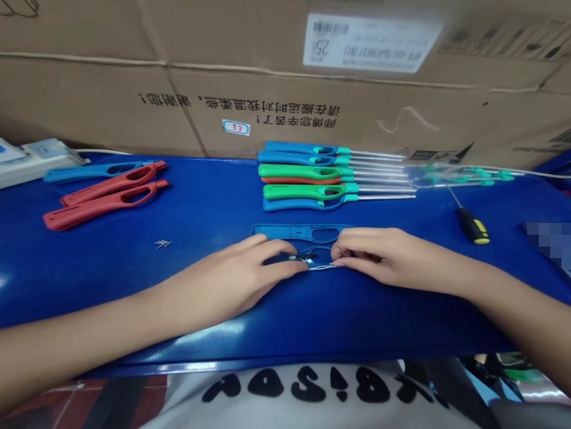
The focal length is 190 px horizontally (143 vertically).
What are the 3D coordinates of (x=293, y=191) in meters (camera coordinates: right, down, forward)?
(0.013, -0.047, 0.289)

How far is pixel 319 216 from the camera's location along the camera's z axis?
11.75 inches

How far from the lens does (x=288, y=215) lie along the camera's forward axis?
297 millimetres

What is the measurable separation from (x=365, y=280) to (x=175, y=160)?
0.422 m

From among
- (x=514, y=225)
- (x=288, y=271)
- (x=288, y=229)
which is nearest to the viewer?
(x=288, y=271)

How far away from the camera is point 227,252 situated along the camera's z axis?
7.47 inches

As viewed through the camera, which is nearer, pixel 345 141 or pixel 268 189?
pixel 268 189

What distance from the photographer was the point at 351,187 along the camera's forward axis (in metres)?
0.312

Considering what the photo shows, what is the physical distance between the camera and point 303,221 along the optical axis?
0.289 meters

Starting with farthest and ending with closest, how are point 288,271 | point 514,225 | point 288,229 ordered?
point 514,225
point 288,229
point 288,271

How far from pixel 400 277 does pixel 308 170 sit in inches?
8.54

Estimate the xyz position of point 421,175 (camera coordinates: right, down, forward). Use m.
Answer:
(0.271, -0.103, 0.368)

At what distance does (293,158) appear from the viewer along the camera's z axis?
0.315m

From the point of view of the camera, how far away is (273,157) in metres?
0.312

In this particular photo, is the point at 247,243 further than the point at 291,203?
No

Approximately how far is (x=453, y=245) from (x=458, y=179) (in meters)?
0.202

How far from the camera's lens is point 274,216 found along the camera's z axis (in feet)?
0.969

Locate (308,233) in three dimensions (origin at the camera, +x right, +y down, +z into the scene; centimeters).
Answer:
(3.3, 3.6, 27.3)

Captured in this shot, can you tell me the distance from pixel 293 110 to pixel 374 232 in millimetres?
265

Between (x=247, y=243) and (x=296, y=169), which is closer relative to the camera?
(x=247, y=243)

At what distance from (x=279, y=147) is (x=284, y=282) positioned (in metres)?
0.280

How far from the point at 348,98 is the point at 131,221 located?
0.386 m

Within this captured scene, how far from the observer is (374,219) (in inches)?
11.75
